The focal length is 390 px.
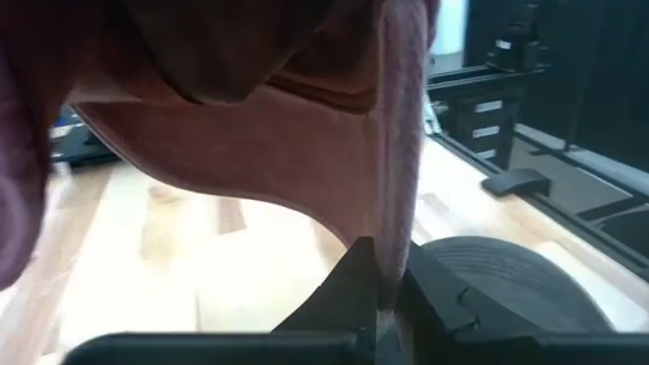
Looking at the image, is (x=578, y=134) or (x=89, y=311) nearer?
(x=89, y=311)

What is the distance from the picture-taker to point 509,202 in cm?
32.3

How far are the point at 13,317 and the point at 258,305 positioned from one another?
163 millimetres

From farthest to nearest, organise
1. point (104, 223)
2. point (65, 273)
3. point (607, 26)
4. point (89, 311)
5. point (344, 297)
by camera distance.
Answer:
1. point (607, 26)
2. point (104, 223)
3. point (65, 273)
4. point (89, 311)
5. point (344, 297)

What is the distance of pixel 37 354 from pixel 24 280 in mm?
89

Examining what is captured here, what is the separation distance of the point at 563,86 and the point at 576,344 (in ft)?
8.121

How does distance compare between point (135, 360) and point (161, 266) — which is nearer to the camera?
point (135, 360)

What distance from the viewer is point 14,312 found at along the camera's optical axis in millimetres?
271

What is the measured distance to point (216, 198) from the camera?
38.3 cm

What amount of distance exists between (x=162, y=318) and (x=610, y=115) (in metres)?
2.253

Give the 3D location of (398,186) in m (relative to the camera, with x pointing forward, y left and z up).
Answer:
(0.074, -0.014, -0.001)

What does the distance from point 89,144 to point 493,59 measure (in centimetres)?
60.5

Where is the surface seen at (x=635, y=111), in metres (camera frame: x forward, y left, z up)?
(1.713, -1.456, 0.332)

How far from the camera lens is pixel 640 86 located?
1664 mm

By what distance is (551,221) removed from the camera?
29.4 centimetres

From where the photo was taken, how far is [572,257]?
0.256 meters

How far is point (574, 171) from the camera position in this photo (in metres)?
1.951

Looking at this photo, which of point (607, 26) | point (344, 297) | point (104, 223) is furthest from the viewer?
point (607, 26)

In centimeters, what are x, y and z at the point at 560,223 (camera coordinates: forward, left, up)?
(29.1, -18.6, -3.2)

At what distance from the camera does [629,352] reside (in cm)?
3.3

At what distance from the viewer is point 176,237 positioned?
330 millimetres

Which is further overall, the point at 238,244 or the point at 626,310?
the point at 238,244

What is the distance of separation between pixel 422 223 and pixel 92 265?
26.0 centimetres
